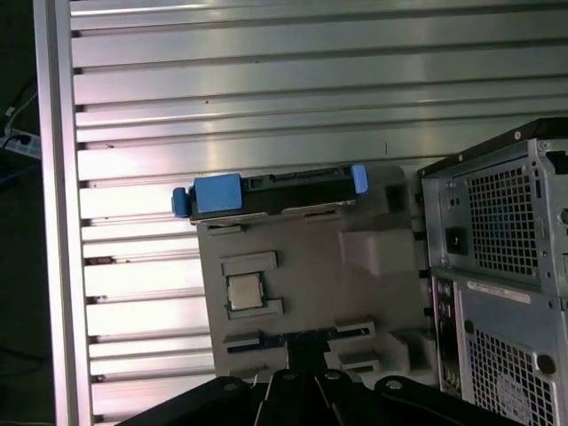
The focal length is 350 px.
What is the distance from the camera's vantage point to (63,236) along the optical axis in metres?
0.361

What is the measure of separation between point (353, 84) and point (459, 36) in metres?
0.129

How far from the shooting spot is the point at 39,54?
0.363 meters

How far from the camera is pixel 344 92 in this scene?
0.374m

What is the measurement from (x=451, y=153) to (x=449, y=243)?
0.101m

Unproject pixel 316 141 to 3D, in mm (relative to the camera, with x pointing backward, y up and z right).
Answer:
(-370, 79, 36)

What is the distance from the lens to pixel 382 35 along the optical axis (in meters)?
0.377

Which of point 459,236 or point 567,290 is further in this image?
point 459,236

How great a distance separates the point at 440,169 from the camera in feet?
1.050

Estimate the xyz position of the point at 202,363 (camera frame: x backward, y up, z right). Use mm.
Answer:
(-359, -150, -81)

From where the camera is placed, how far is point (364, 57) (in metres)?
0.376

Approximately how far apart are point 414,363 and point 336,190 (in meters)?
0.209

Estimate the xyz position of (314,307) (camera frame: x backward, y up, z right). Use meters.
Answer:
(-0.355, -0.091, 0.033)

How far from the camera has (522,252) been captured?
0.242 meters

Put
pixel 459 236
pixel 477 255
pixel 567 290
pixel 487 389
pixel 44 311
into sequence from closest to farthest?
pixel 567 290
pixel 487 389
pixel 477 255
pixel 459 236
pixel 44 311

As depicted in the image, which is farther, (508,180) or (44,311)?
(44,311)

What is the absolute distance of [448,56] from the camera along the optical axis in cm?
37.8

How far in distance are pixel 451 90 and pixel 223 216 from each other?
30.7 centimetres

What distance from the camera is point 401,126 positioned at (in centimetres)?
37.3

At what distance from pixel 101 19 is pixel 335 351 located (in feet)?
1.390

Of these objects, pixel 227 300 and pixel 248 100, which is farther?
pixel 248 100

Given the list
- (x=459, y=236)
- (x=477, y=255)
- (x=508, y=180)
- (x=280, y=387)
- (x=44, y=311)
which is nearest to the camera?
(x=280, y=387)
